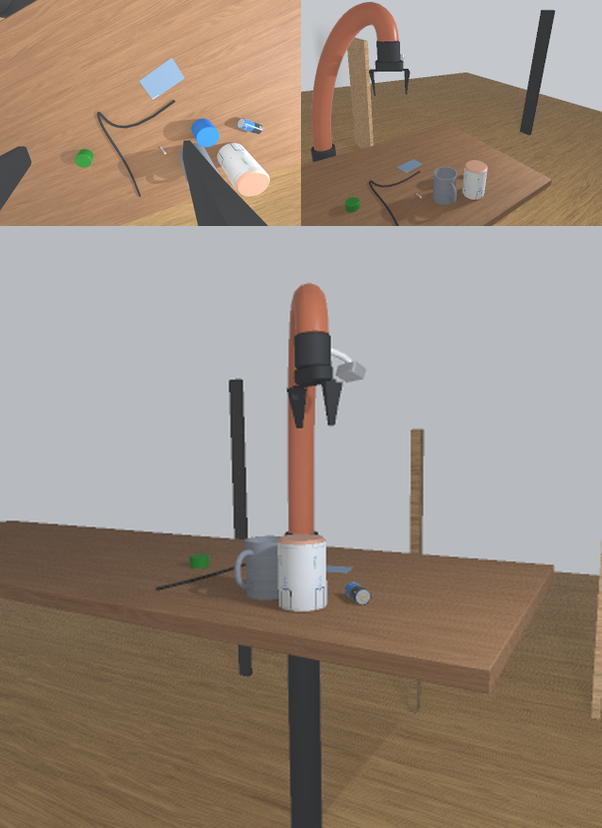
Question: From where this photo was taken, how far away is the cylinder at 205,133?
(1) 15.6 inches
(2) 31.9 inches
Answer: (1) 15.6 inches

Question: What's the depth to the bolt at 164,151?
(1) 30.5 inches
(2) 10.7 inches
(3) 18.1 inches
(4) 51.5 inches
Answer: (3) 18.1 inches

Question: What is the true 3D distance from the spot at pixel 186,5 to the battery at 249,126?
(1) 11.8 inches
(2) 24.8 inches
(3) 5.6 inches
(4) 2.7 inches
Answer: (1) 11.8 inches

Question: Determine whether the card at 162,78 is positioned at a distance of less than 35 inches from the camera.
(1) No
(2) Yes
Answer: (2) Yes

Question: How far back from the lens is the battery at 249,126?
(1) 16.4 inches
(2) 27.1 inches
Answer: (1) 16.4 inches

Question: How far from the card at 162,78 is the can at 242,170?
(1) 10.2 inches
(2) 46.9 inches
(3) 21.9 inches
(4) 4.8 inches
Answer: (1) 10.2 inches

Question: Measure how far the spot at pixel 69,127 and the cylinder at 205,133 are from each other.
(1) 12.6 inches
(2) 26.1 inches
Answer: (1) 12.6 inches

